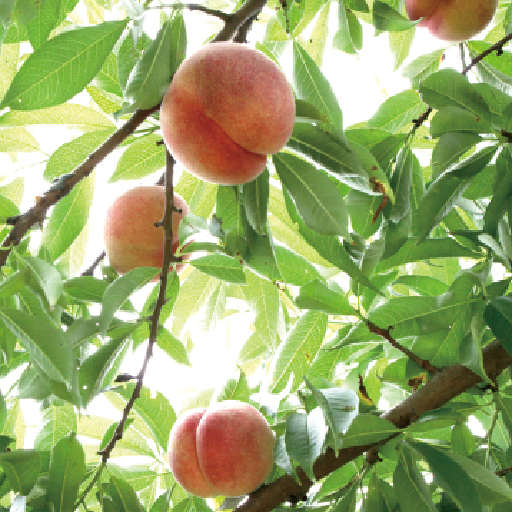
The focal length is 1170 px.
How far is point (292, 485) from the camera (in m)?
0.765
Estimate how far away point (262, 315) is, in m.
0.863
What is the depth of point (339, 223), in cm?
68.0
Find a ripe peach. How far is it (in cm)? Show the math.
Pixel: (226, 113)
Opposite edges: (205, 179), (249, 47)
Size in the image = √((249 - 205)² + (179 - 47)²) = 139 px
Real size ≈ 7.9 cm
Depth = focal length · real size / size in the image = 1170 · 7.9 / 139 = 66.5 cm
